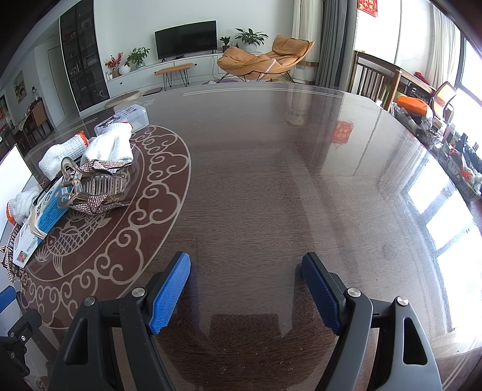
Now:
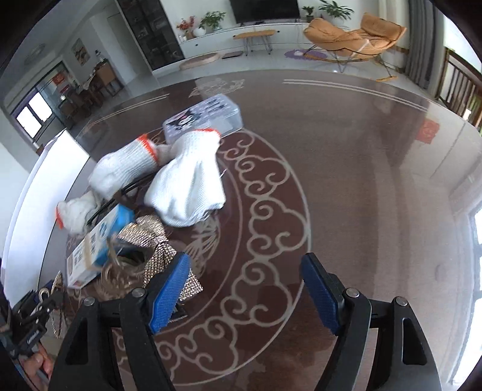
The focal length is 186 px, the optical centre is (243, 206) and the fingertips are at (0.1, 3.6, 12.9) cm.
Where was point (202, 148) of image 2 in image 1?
[119, 129]
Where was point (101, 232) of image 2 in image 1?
[47, 198]
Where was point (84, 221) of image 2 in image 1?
[31, 202]
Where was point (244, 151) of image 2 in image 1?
[148, 135]
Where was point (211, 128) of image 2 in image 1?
[126, 122]
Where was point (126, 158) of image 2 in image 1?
[68, 145]
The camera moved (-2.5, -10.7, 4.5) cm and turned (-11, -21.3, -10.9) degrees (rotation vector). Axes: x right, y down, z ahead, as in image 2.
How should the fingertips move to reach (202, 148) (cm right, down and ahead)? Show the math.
Match in image 1: (119, 129)
Lens distortion: too large to triangulate
Depth ≈ 15.6 cm
Right of the camera ≈ -3.7 cm
Down from the camera ≈ -5.1 cm
Offset = (right, down, depth) − fingertips = (-3.7, -5.1, 15.6) − (0.1, 3.6, 12.9) = (-3.8, -8.7, 2.7) cm
Between the fingers? no
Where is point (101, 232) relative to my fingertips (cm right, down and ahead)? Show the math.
Match in image 1: (47, 198)
Lens distortion: too large to triangulate
Depth ≈ 14.5 cm
Right of the camera ≈ -14.3 cm
Down from the camera ≈ 2.6 cm
Offset = (right, down, depth) − fingertips = (-14.3, 2.6, 14.5) − (0.1, 3.6, 12.9) = (-14.4, -1.0, 1.6) cm
Between the fingers? no
